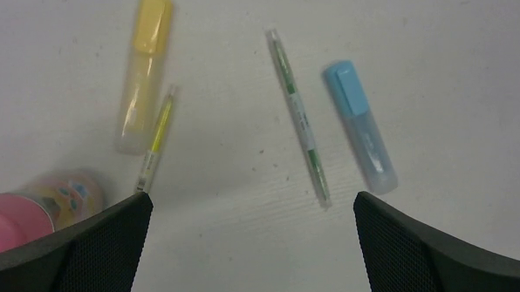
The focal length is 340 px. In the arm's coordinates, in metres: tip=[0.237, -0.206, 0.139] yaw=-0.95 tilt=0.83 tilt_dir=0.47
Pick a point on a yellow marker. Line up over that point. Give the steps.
Yellow marker: pixel (153, 152)
Where the gripper would land: (227, 186)
Offset right in the image ≈ -0.057 m
Offset up in the image ≈ 0.026 m
Image right, in the arm's axes = (cos(yaw), sin(yaw)) = (cos(-0.95), sin(-0.95)) = (0.582, -0.813)
Image up, in the arm's axes = (-sin(yaw), cos(yaw)) = (0.813, 0.582)
Move = offset right × image right + offset up × image up = -0.057 × (0.582, -0.813) + 0.026 × (0.813, 0.582) = (-0.012, 0.061) m
New position = tip + move = (0.237, -0.206) + (-0.012, 0.061) = (0.225, -0.145) m
Distance to move = √((-0.012)² + 0.061²) = 0.062 m
Already lined up (within 0.02 m)? 0.062 ≥ 0.02, so no
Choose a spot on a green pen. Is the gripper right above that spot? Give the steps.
Green pen: pixel (305, 134)
Where the gripper would land: (227, 186)
Offset right in the image ≈ 0.063 m
Offset up in the image ≈ 0.042 m
Image right, in the arm's axes = (cos(yaw), sin(yaw)) = (cos(-0.95), sin(-0.95)) = (0.582, -0.813)
Image up, in the arm's axes = (-sin(yaw), cos(yaw)) = (0.813, 0.582)
Move = offset right × image right + offset up × image up = 0.063 × (0.582, -0.813) + 0.042 × (0.813, 0.582) = (0.071, -0.027) m
New position = tip + move = (0.237, -0.206) + (0.071, -0.027) = (0.308, -0.233) m
Distance to move = √(0.071² + (-0.027)²) = 0.076 m
Lined up (within 0.02 m)? 0.076 ≥ 0.02, so no
